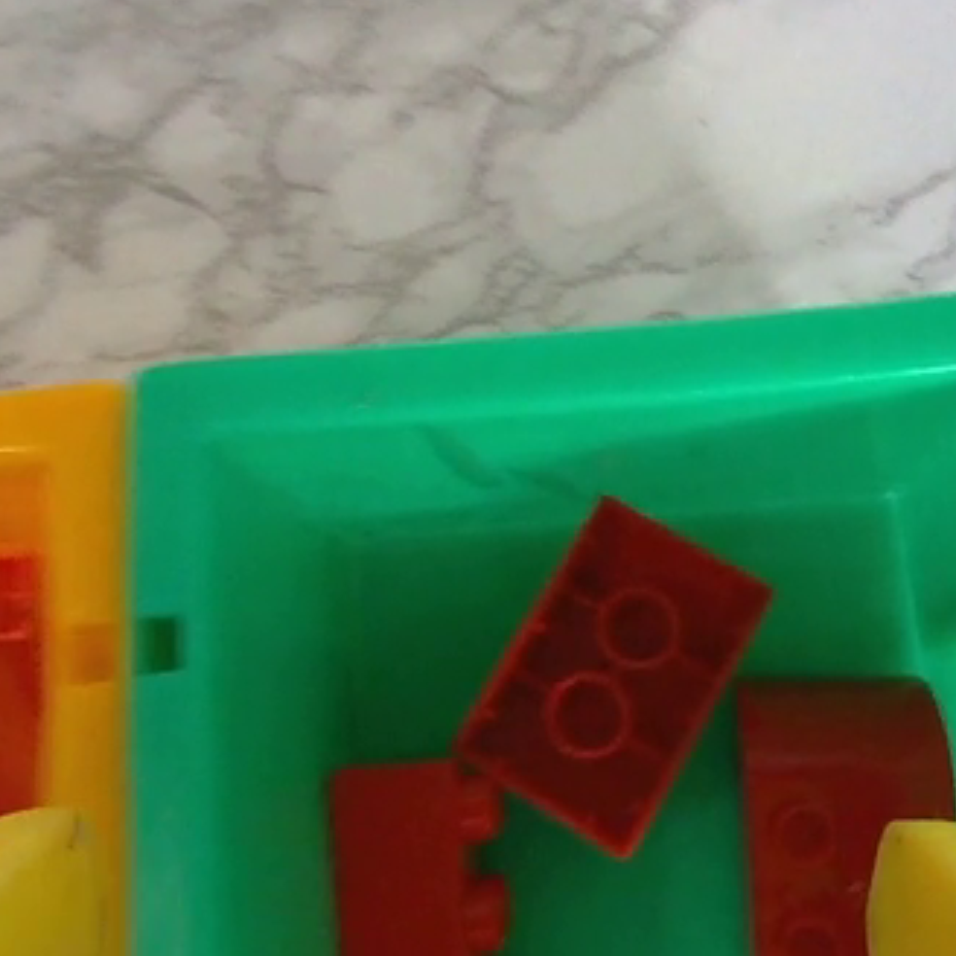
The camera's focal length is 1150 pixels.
### When listing objects in order starting from the image's right edge, does the small red studded plastic brick at (840, 759) come before or after the gripper?
Before.

### Cutting the print down the middle and keeping only the left piece, would you still have most of the small red studded plastic brick at (840, 759)?
No.

